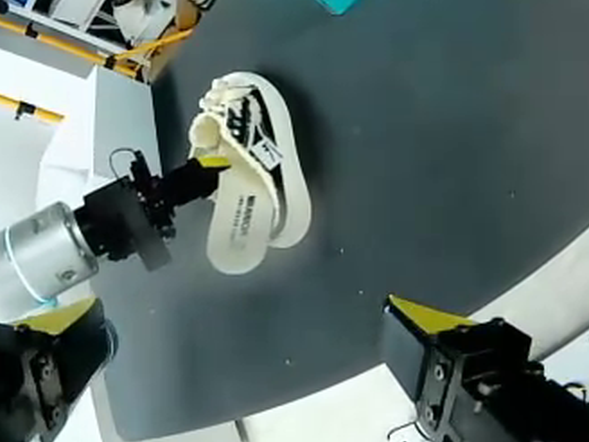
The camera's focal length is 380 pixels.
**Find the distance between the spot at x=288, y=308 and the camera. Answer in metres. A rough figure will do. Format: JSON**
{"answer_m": 0.43}

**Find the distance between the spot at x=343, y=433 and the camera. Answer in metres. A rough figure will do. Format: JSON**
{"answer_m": 1.14}

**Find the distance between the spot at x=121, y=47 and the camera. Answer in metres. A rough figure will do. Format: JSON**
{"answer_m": 2.27}

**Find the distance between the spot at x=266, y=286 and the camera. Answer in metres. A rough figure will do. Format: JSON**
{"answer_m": 0.46}

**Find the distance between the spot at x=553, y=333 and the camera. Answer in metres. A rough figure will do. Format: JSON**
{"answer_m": 0.80}

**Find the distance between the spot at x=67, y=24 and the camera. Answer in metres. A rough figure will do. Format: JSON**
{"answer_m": 1.86}

